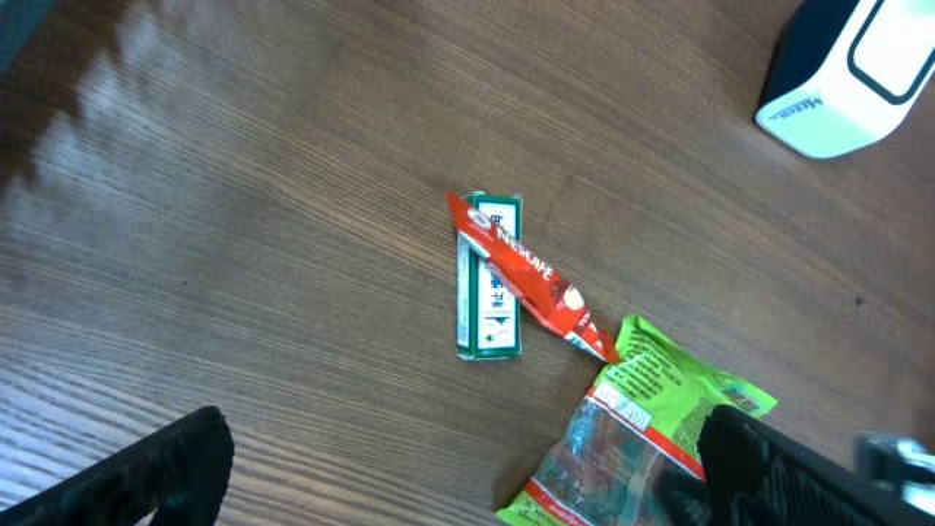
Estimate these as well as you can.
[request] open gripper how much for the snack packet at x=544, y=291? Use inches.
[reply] 1.1
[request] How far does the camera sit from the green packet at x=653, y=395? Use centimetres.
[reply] 31.4
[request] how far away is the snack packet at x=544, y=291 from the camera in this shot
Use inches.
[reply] 11.2
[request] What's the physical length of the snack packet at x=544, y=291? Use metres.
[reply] 0.153
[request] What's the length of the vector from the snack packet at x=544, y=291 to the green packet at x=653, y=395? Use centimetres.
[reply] 11.0
